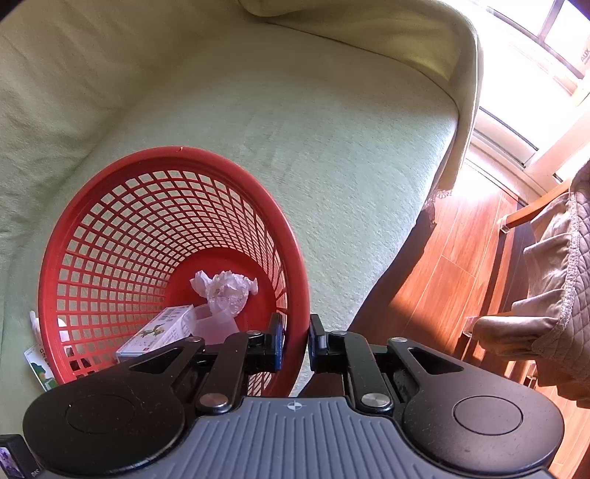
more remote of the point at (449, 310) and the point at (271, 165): the point at (449, 310)
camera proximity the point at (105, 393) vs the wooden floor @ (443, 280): the point at (105, 393)
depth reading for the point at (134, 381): 59 mm
